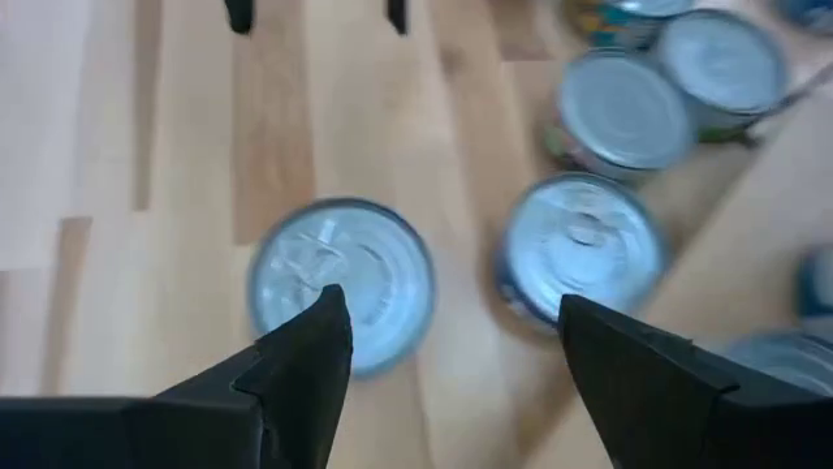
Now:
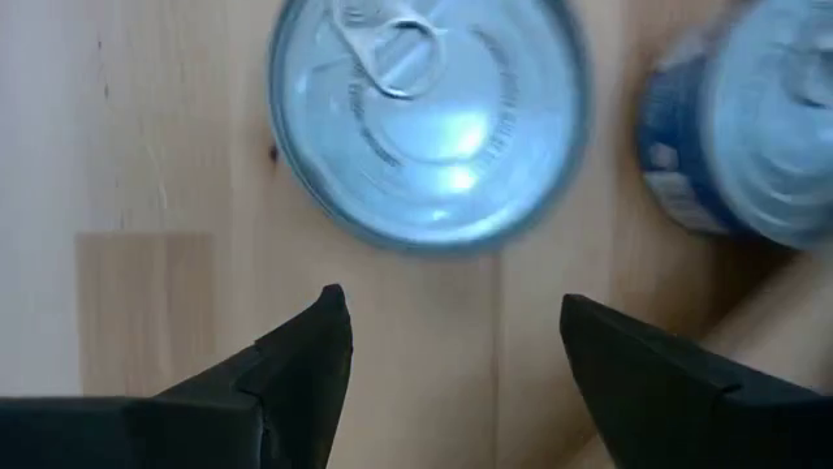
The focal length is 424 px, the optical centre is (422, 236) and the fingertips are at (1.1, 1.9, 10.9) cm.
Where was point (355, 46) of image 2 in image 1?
[295, 268]
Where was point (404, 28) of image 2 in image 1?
[321, 253]
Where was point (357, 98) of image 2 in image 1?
[298, 294]
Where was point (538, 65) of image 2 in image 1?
[400, 256]
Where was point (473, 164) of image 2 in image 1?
[370, 319]
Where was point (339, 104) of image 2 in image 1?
[288, 299]
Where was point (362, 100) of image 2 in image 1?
[301, 295]
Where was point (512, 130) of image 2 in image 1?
[391, 295]
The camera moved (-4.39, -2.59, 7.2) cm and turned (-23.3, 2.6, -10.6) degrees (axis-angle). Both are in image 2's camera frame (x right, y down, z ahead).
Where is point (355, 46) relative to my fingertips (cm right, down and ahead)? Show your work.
In image 1: (295, 268)
Lens distortion: small
With the camera's turn undone = (295, 268) rotated by (23.3, -2.6, 10.6) degrees = (277, 61)
Parallax in x = 277 - 355 = -78 px
Pixels from centre = 277 - 422 = -145 px
Depth = (focal length × move right - pixels from centre × move ahead) / parallax = (424 × (-4.39) - (-145) × 7.2) / (-78) = (-1861.36 - (-1044)) / (-78) = -817.36 / (-78) = 10.5 cm
Right of the camera = (x - centre x) × depth / focal length = (355 - 422) × 10.5 / 424 = -1.7 cm
Down from the camera = (y - centre y) × depth / focal length = (46 - 236) × 10.5 / 424 = -4.7 cm
From the fingertips = (right, down, depth) - fingertips = (-1.7, -4.7, 10.5) - (1.1, 1.9, 10.9) = (-2.8, -6.6, -0.4) cm
Would closing now pinch that exact spot? no
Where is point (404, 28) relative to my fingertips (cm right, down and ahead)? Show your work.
In image 1: (321, 253)
Lens distortion: small
With the camera's turn undone = (321, 253) rotated by (23.3, -2.6, 10.6) degrees = (307, 50)
Parallax in x = 307 - 404 = -97 px
Pixels from centre = 307 - 422 = -115 px
Depth = (focal length × move right - pixels from centre × move ahead) / parallax = (424 × (-4.39) - (-115) × 7.2) / (-97) = (-1861.36 - (-828)) / (-97) = -1033.36 / (-97) = 10.7 cm
Right of the camera = (x - centre x) × depth / focal length = (404 - 422) × 10.7 / 424 = -0.5 cm
Down from the camera = (y - centre y) × depth / focal length = (28 - 236) × 10.7 / 424 = -5.2 cm
From the fingertips = (right, down, depth) - fingertips = (-0.5, -5.2, 10.7) - (1.1, 1.9, 10.9) = (-1.6, -7.1, -0.2) cm
Would closing now pinch that exact spot? no
